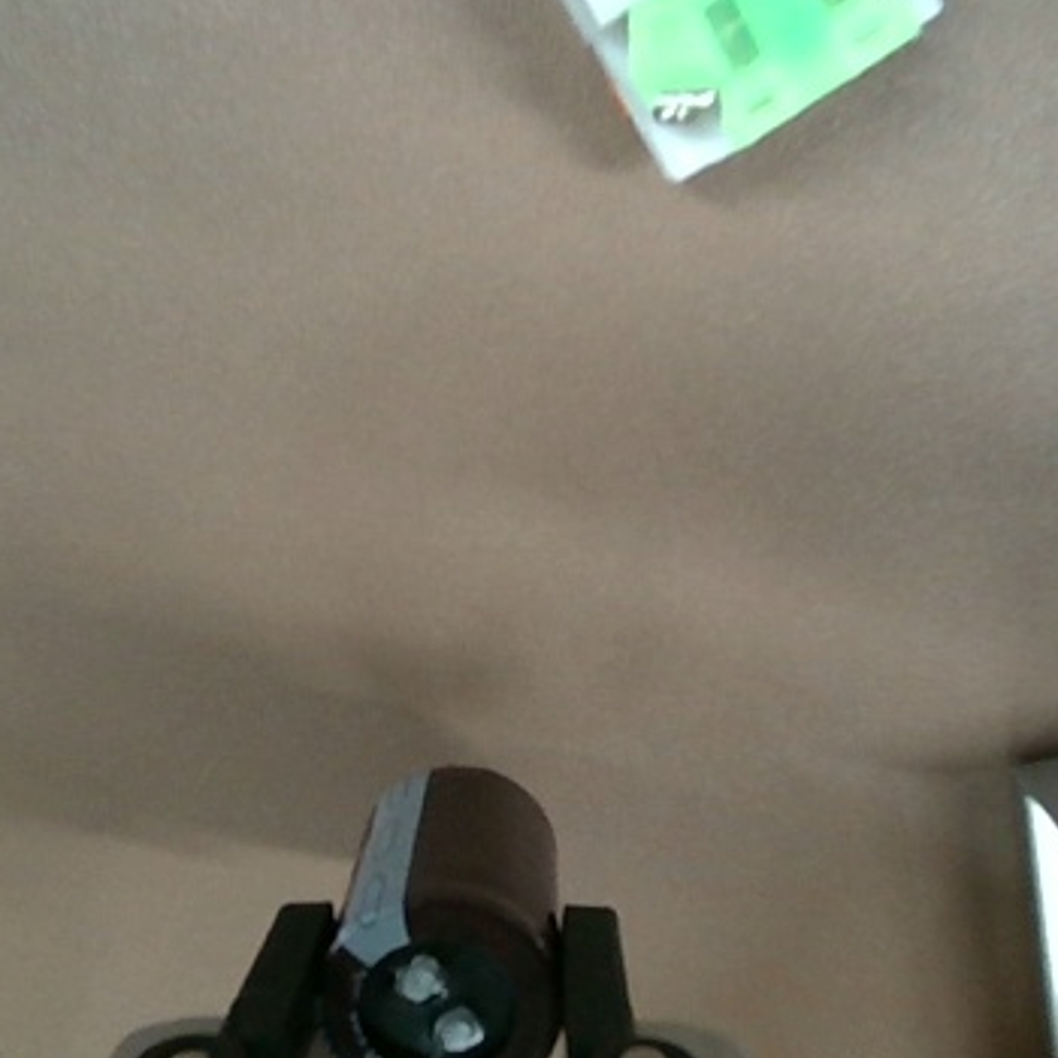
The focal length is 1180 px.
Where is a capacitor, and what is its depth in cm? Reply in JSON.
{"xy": [445, 941], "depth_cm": 13.9}
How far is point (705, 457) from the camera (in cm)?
17.7
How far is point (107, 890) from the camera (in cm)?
20.5
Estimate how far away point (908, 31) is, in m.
0.130
